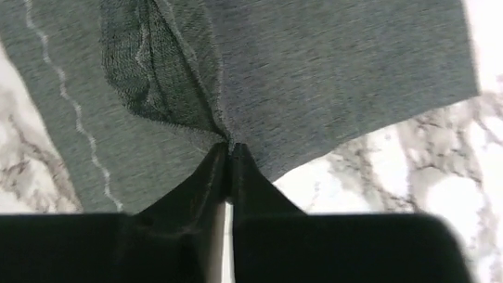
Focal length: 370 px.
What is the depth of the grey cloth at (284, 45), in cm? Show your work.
Actual span ≈ 29.0 cm
Edges: (5, 45), (469, 45)
Apparent span = 469 − 5 = 464 px
Distance from the camera = focal length × actual span / apparent span = 370 × 29.0 / 464 = 23.1 cm
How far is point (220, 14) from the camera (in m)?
0.216
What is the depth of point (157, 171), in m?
0.231
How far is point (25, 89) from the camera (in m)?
0.220
